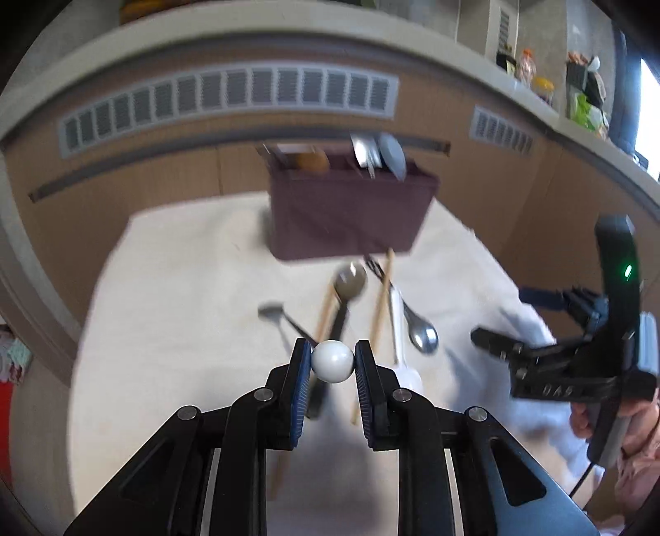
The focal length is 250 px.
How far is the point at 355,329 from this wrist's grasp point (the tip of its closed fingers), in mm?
95

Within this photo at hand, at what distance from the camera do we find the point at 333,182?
21.7cm

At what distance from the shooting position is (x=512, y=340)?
0.143m

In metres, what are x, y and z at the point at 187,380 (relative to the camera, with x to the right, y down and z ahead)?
(-0.113, 0.080, 0.165)

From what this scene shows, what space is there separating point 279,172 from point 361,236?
11.5cm

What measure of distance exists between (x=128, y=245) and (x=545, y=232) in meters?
0.994

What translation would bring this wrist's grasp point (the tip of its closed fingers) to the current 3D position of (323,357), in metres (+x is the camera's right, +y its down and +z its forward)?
(-0.003, 0.000, -0.021)

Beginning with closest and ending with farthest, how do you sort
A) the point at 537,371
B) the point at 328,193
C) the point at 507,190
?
the point at 537,371, the point at 328,193, the point at 507,190

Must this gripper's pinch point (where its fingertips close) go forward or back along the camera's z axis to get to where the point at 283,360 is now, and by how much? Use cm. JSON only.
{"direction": "forward", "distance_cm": 6.2}

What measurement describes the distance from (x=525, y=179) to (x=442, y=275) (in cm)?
58.5

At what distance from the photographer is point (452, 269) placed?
298mm

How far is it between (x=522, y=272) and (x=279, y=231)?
81.7 cm

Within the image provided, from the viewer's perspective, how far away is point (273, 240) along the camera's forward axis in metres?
0.263

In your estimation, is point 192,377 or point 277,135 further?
point 277,135

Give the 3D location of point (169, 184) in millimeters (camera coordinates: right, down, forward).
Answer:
(-262, -153, 332)

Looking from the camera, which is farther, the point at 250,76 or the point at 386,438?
the point at 250,76

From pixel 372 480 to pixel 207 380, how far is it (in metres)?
0.141

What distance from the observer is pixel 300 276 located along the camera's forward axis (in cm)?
26.4

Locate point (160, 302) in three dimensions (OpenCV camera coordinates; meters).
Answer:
(-0.173, 0.025, 0.214)

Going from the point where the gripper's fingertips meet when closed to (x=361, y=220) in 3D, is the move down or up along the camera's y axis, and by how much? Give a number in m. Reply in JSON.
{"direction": "up", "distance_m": 0.095}

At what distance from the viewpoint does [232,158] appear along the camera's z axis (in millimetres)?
344

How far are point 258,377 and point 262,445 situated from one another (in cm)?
12.5

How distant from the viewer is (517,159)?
487 mm

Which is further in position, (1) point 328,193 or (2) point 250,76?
(2) point 250,76

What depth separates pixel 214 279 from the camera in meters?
0.245

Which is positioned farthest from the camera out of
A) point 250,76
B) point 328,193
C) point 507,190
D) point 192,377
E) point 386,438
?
point 507,190

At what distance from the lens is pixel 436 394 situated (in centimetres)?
18.0
